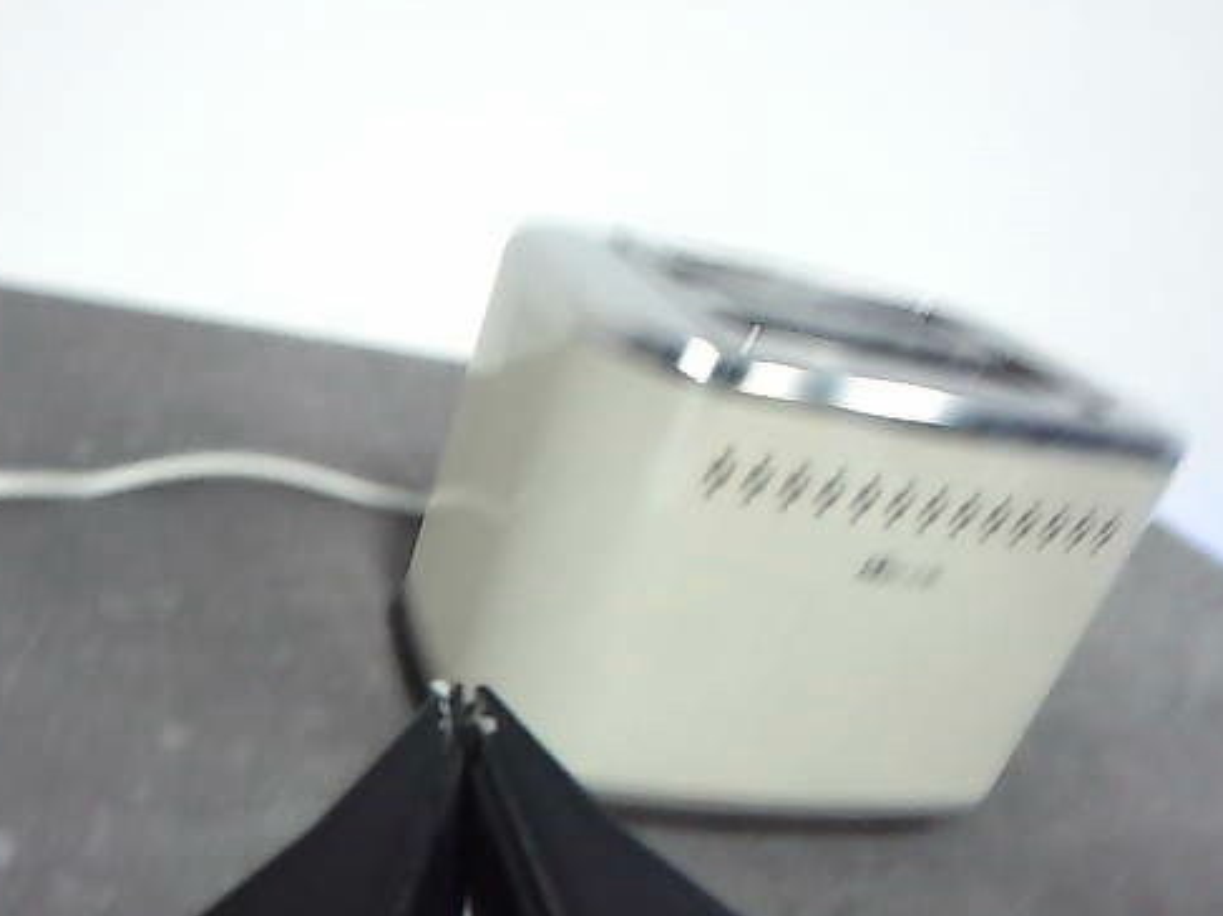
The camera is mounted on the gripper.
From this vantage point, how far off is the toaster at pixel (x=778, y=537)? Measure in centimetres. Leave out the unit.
36.0
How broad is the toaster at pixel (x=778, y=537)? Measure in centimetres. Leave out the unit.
24.3
